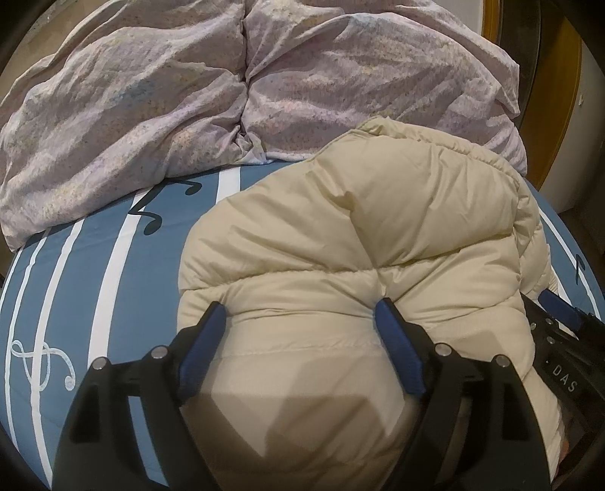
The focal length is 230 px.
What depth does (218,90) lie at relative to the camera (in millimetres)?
231

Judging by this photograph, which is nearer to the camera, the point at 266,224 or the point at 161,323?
the point at 266,224

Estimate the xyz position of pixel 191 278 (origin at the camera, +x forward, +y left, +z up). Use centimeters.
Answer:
(12.3, 6.3, -1.7)

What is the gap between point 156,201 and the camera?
9.67 inches

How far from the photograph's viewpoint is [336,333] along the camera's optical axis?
0.323 ft

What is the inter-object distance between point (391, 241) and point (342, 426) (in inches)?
3.31

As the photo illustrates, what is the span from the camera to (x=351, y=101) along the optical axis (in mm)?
239

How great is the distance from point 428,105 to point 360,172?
0.24 meters

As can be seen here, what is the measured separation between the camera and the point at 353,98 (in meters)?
0.23

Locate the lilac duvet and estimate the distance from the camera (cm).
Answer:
(151,94), 19.4 cm

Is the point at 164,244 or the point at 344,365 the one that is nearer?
the point at 344,365

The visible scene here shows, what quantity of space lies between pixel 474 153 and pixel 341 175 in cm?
8.2

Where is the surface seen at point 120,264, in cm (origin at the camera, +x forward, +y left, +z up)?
(18.7, 18.4, -1.7)

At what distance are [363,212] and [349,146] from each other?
0.03 metres

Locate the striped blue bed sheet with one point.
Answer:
[94, 272]

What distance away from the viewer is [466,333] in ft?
0.28

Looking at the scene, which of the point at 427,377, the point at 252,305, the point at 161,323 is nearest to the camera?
the point at 427,377

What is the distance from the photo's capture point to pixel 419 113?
0.790ft

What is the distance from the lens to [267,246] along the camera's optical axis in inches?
4.41
